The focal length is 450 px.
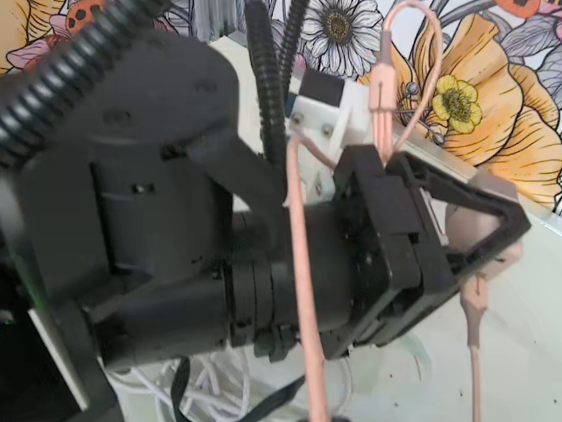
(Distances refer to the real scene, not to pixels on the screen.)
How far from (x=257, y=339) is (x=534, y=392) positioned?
256 mm

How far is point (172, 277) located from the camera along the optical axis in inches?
5.83

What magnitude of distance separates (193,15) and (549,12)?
0.46 meters

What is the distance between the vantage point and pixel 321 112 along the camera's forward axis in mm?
245

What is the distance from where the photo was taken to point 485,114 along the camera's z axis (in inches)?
17.93

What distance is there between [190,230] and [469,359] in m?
0.29

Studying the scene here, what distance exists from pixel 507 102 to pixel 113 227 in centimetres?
42.2

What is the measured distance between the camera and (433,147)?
511mm

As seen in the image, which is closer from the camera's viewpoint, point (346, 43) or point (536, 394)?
point (536, 394)

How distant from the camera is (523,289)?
38.0 cm

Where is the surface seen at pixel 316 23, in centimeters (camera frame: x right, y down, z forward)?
(4.6, -22.0, 55.0)

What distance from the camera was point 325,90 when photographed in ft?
0.82

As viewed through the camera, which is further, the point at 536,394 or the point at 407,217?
the point at 536,394

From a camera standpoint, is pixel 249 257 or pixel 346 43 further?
pixel 346 43

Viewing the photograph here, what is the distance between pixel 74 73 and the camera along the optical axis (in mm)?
74

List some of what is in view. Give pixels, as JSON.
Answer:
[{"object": "pink cord", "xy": [309, 322]}]

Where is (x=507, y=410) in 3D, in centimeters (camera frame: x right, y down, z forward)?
(16.7, 13.6, 32.1)

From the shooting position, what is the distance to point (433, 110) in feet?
1.64
